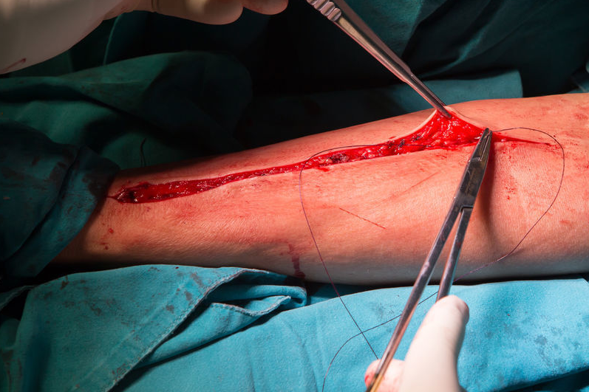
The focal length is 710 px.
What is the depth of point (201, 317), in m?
0.290
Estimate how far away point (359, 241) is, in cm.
30.8
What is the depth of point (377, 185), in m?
0.315
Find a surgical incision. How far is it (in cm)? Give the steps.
Pixel: (396, 146)
Opposite edges: (112, 197), (530, 141)
Size in the image = sqrt((530 - 112)^2 + (197 - 141)^2) = 422 px
Physical size: about 19.5 cm
Distance from the camera = focal length * physical size / size in the image = 710 * 19.5 / 422 = 32.8 cm
